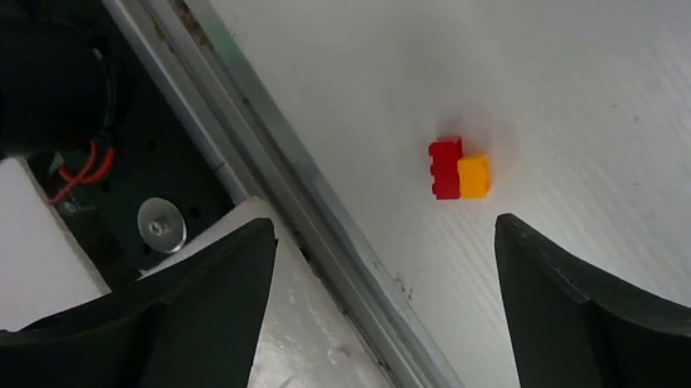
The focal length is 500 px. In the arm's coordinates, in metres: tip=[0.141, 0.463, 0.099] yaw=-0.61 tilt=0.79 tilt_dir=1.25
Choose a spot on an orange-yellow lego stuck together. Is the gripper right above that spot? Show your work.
Orange-yellow lego stuck together: pixel (465, 169)
Going straight down, the gripper lands at: (433, 188)
Offset right in the image: about 0.016 m
Offset up in the image: about 0.011 m
Image right, in the arm's axes = (cos(yaw), sin(yaw)) = (cos(-0.61), sin(-0.61)) = (0.820, -0.573)
Image up, in the arm's axes = (-sin(yaw), cos(yaw)) = (0.573, 0.820)
Move = offset right * image right + offset up * image up = 0.016 * (0.820, -0.573) + 0.011 * (0.573, 0.820) = (0.019, 0.000) m
Goal = tip + move = (0.141, 0.463) + (0.019, 0.000) = (0.160, 0.463) m
Length of the move = sqrt(0.019^2 + 0.000^2) = 0.019 m
Lined up (within 0.02 m)? 0.019 < 0.02, so yes
